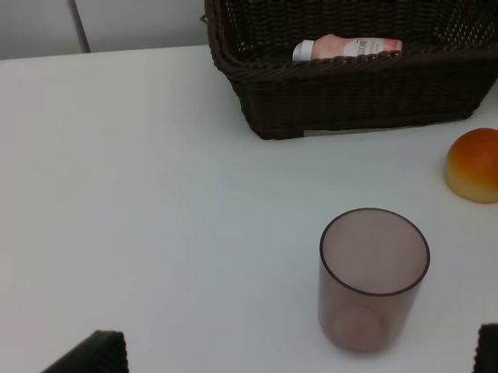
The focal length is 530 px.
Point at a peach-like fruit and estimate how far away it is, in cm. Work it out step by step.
Position in the image: (485, 164)
Edge pixels: (472, 201), (496, 130)
Size in pixels = √((496 − 472)² + (201 − 130)²) = 75 px
Real size ≈ 6.4 cm
Distance = focal length × real size ÷ size in pixels = 530 × 6.4 ÷ 75 = 45.2 cm
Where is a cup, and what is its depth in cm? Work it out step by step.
Position in the image: (373, 278)
Edge pixels: (372, 353), (375, 209)
Size in pixels = √((375 − 372)² + (353 − 209)²) = 144 px
Real size ≈ 10.3 cm
Distance = focal length × real size ÷ size in pixels = 530 × 10.3 ÷ 144 = 37.9 cm
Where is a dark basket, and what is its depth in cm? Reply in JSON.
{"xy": [369, 87], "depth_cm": 48.7}
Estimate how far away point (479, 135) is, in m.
0.47
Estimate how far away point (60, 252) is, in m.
0.45
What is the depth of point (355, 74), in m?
0.47
